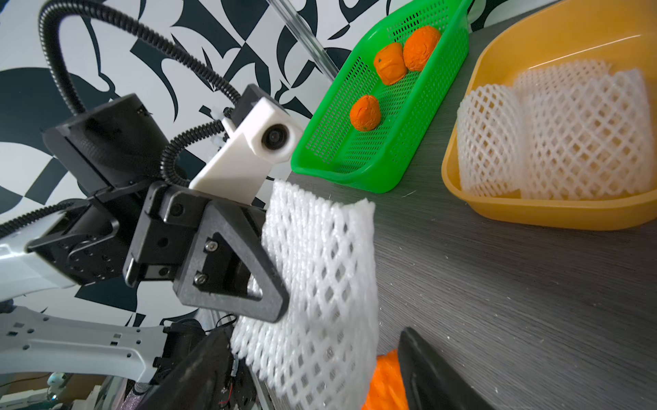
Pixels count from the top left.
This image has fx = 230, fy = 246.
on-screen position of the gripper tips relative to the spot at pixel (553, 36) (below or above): below
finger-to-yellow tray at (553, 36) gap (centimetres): 41.8
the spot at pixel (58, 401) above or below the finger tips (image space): below
